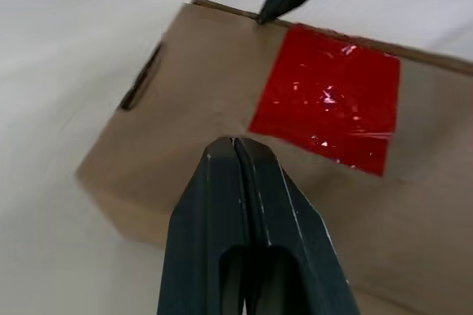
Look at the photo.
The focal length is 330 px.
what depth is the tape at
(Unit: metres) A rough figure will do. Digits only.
0.11
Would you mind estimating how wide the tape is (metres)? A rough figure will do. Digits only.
0.04
